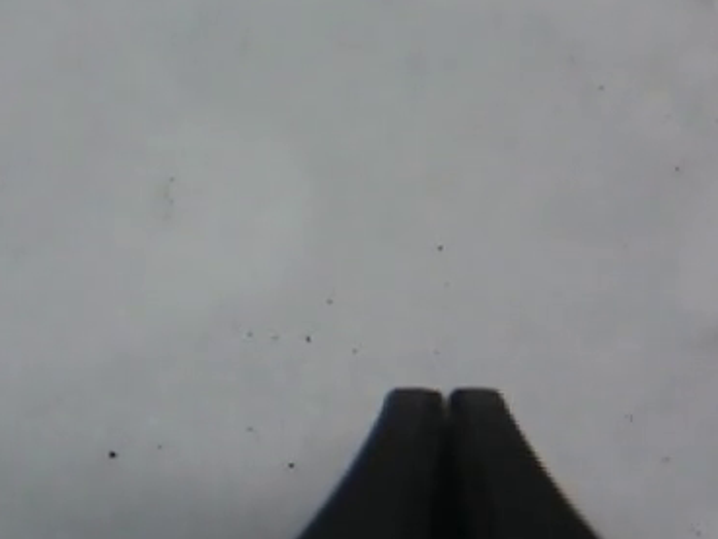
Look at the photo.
- depth reading for point (446,218): 202 mm
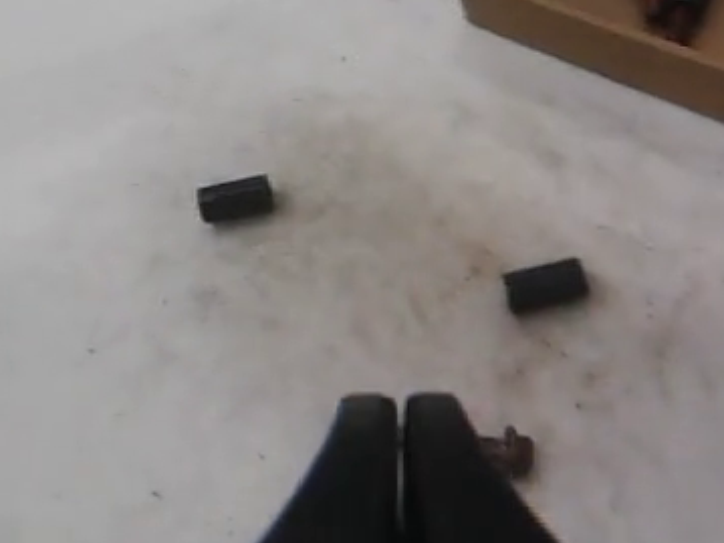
- depth reading for point (466,136): 467 mm
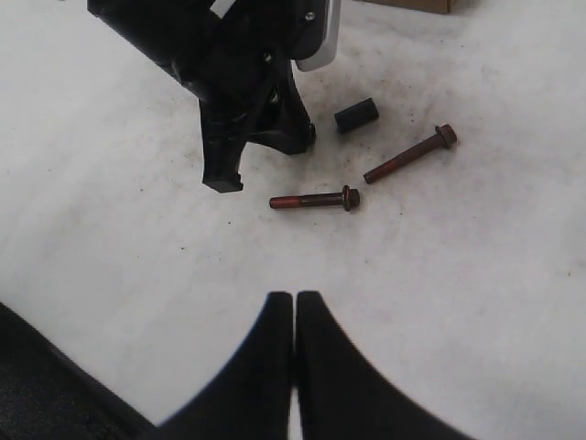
- depth reading for point (403,329): 315 mm
